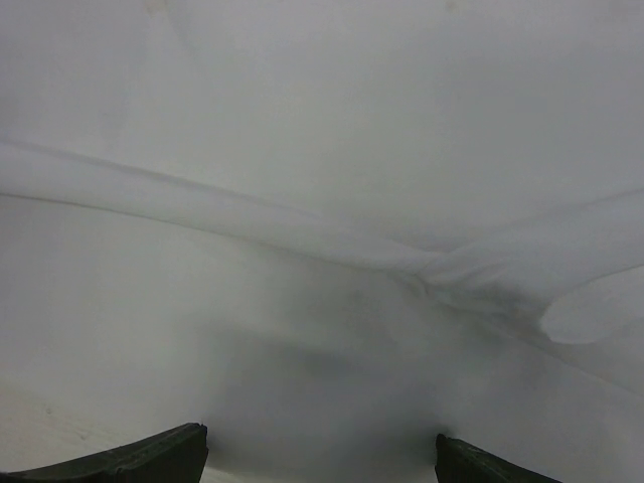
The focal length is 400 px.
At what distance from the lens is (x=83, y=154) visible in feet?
0.506

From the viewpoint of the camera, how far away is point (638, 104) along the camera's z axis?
0.136m

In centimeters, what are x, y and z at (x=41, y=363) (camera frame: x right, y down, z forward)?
(-11.8, 5.3, 16.6)

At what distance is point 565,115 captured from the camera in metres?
0.138

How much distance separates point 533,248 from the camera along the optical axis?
0.143 m

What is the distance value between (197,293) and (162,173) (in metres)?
0.048

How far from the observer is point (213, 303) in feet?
0.512

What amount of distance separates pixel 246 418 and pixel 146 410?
43 millimetres

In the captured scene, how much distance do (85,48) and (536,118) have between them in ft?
0.557

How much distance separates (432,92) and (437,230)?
0.050m

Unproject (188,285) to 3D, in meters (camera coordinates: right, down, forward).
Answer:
(-0.052, 0.018, 0.156)

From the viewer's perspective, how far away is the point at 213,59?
146 mm

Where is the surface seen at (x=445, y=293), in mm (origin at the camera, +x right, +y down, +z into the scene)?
(47, 20, 148)

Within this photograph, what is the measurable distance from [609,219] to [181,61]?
167 millimetres

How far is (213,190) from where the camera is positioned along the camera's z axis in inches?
5.94

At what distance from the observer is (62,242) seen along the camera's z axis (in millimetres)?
159

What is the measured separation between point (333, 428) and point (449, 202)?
0.321 ft

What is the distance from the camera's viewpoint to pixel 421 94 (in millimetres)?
141
